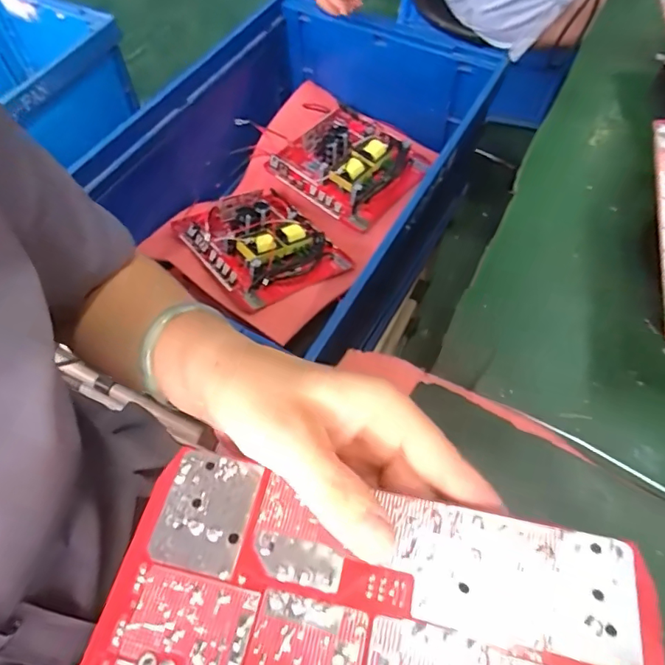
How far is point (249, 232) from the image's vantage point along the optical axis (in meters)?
0.653

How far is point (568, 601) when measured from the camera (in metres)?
0.168

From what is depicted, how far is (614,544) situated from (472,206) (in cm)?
130.5

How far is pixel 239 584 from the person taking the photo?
0.178 m

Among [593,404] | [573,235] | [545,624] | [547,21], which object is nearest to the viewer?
[545,624]

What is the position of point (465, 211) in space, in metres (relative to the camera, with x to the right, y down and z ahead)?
(0.376, -0.343, 1.371)

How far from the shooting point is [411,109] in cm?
76.2

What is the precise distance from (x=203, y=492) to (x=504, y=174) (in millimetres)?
1370

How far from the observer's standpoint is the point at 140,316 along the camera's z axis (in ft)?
1.051

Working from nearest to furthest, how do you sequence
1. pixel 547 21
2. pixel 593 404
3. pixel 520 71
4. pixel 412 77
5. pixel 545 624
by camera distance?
pixel 545 624, pixel 593 404, pixel 412 77, pixel 547 21, pixel 520 71

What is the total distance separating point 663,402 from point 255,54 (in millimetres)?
765

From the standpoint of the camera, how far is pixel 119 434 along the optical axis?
0.414 metres

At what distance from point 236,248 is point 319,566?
51.2 centimetres

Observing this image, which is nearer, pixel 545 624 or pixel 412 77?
pixel 545 624

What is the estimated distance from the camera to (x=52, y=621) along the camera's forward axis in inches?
10.50

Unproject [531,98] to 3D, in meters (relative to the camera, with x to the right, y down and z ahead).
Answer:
(0.572, -0.674, 1.397)

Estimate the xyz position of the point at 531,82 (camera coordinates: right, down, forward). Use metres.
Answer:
(0.555, -0.700, 1.357)

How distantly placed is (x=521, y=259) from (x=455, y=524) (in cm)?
20.3

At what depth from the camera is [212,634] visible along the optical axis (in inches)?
6.71

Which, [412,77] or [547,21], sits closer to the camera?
[412,77]

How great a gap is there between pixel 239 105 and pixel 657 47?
54.4 cm

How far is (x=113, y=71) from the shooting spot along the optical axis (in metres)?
0.987

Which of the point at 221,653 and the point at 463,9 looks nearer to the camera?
the point at 221,653
